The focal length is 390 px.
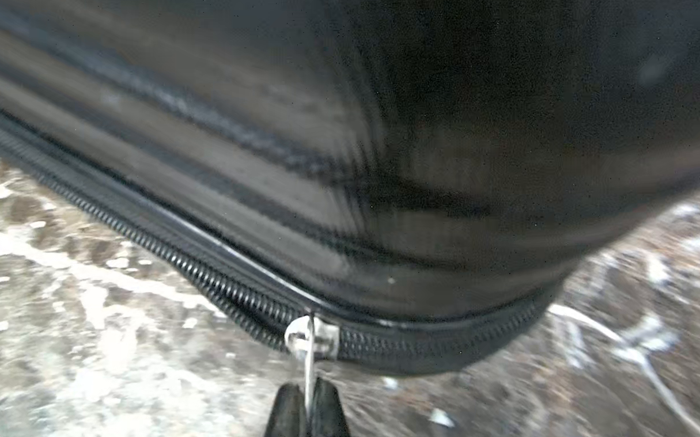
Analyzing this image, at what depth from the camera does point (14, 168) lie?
217mm

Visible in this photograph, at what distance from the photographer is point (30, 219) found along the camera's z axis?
0.681ft

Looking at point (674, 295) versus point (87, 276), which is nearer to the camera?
point (87, 276)

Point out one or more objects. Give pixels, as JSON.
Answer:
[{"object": "zippers", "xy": [171, 256]}, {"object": "silver slider", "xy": [311, 337]}]

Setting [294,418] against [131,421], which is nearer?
[294,418]

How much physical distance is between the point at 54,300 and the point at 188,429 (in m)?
0.097

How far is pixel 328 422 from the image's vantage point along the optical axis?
80 mm

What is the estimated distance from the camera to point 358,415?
0.195 m

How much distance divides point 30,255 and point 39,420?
81 millimetres

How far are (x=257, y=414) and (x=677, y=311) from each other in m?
0.224

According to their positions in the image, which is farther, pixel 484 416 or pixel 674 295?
pixel 674 295

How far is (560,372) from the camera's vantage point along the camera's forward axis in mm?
215

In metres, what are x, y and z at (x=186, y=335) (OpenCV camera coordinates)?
(-0.085, 0.056, 0.197)

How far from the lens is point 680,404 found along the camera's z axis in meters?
0.217

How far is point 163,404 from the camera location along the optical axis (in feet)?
0.608

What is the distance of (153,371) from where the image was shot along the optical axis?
189mm

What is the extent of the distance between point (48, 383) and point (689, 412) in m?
0.310

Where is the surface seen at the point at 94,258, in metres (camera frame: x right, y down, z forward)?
(-0.145, 0.021, 0.205)
